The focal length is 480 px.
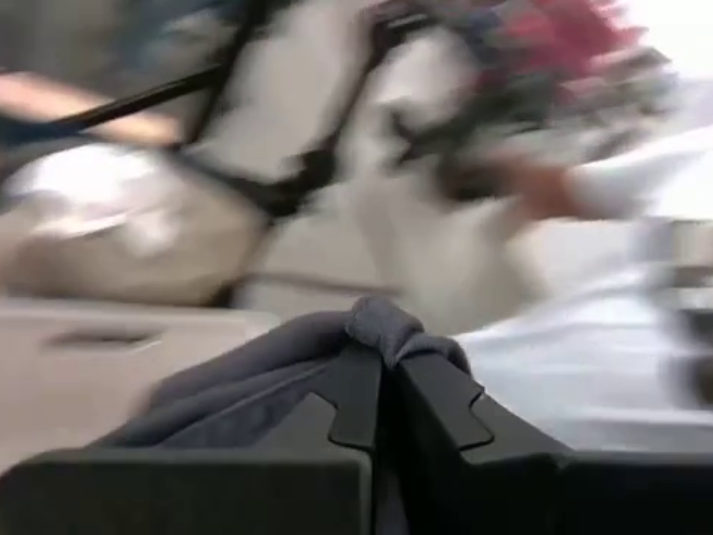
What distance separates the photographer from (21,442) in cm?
38.4

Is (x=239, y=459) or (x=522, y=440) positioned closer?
(x=239, y=459)

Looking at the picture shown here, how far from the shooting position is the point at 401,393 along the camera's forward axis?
8.5cm

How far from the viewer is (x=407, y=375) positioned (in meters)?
0.083

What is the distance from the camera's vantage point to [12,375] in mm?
392

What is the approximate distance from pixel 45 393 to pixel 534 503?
0.466m

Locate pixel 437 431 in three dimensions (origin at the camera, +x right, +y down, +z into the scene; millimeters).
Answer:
(11, 23, 66)

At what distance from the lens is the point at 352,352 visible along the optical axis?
0.093m

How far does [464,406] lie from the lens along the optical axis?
0.230ft

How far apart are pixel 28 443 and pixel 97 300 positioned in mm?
158

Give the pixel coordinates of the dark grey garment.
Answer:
(379, 323)

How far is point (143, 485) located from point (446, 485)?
43mm

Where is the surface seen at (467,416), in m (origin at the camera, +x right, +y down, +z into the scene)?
(0.015, 0.021, 0.067)

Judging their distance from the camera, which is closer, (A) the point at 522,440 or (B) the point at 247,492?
(B) the point at 247,492

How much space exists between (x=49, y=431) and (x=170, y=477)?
17.92 inches

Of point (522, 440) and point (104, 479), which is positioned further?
point (522, 440)

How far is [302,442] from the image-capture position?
0.060 m

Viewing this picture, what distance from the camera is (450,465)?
0.062 m
